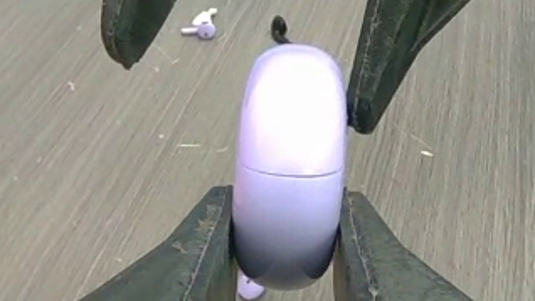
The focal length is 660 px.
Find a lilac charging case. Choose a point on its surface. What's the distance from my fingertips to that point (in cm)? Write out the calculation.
Where the fingertips would meet: at (279, 203), depth ≈ 14.9 cm
Lilac charging case: at (291, 140), depth ≈ 11.3 cm
Forward = object depth − fingertip depth = 11.3 − 14.9 = -3.6 cm
Right of the fingertips ≈ 0.3 cm
Down from the fingertips ≈ -1.5 cm
Total distance = √(forward² + right² + down²) = √((-3.6)² + 0.3² + (-1.5)²) = 3.9 cm
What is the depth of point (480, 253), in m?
0.389
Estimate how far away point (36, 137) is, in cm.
50.4
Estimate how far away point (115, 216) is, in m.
0.435
